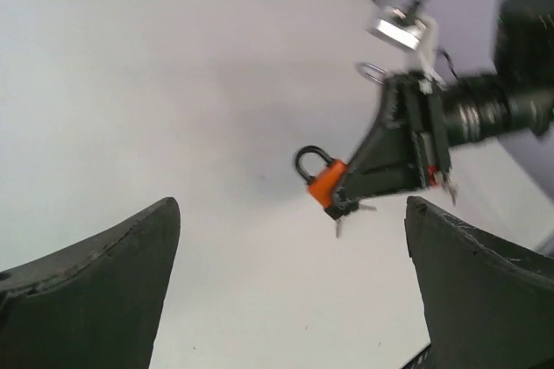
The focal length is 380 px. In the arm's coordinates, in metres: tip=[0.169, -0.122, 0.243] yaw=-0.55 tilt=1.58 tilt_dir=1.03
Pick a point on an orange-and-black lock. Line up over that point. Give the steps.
Orange-and-black lock: pixel (321, 184)
Going straight down, the gripper lands at: (181, 349)
Error right in the picture ≈ 0.083 m
Error up in the picture ≈ 0.123 m
Picture right, in the arm's axes = (cos(yaw), sin(yaw)) = (cos(-0.55), sin(-0.55)) = (0.853, -0.523)
Picture up, in the arm's axes = (-sin(yaw), cos(yaw)) = (0.523, 0.853)
Move = error right * picture right + error up * picture up = 0.083 * (0.853, -0.523) + 0.123 * (0.523, 0.853) = (0.135, 0.062) m
New position = tip + move = (0.169, -0.122) + (0.135, 0.062) = (0.304, -0.060) m
Length of the move = sqrt(0.135^2 + 0.062^2) = 0.149 m
Lined up to begin with (within 0.02 m)? 0.149 >= 0.02, so no
